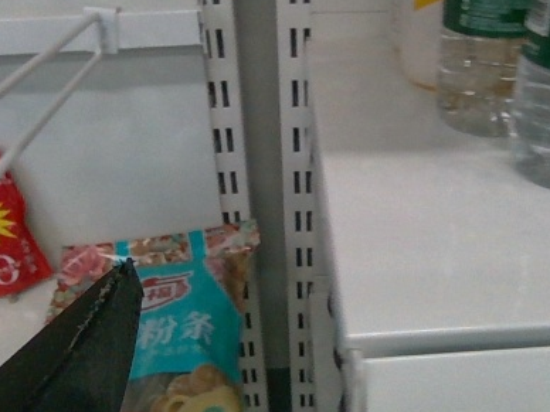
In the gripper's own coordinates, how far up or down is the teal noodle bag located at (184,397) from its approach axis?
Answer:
11.2 in down
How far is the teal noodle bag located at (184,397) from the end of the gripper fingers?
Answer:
approximately 14.1 in
